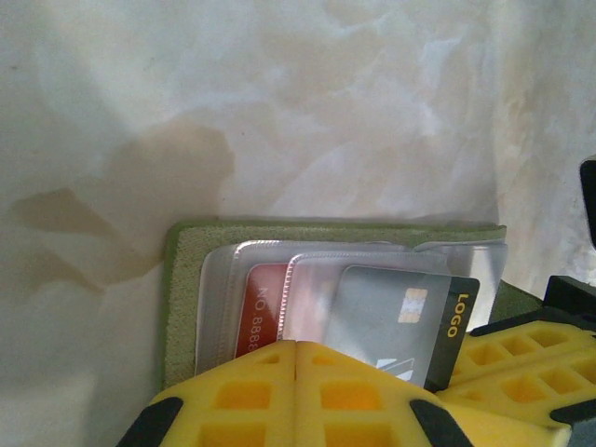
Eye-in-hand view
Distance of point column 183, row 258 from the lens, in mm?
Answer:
Its depth is about 76 millimetres.
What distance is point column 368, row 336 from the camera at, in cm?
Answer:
Close to 10.5 centimetres.
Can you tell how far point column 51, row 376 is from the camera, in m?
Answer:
Around 0.066 metres.
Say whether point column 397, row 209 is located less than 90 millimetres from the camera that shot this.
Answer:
Nope.
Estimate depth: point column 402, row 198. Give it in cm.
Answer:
Roughly 12.0 centimetres from the viewpoint.
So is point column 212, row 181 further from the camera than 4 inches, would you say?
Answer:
Nope.
